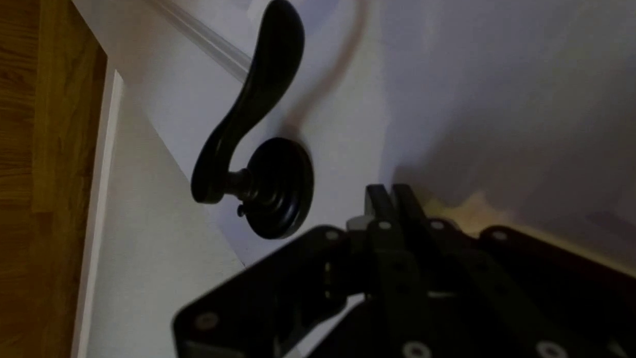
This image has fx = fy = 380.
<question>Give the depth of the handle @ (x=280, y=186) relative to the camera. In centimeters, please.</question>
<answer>23.0 centimeters</answer>
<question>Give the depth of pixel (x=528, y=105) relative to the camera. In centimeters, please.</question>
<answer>14.3 centimeters</answer>
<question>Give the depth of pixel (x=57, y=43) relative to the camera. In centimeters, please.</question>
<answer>91.7 centimeters</answer>
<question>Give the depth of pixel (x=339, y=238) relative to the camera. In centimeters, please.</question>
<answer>11.8 centimeters</answer>
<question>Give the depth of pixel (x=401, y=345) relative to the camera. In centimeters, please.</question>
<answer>6.9 centimeters</answer>
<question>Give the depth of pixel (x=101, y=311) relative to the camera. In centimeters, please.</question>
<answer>110.9 centimeters</answer>
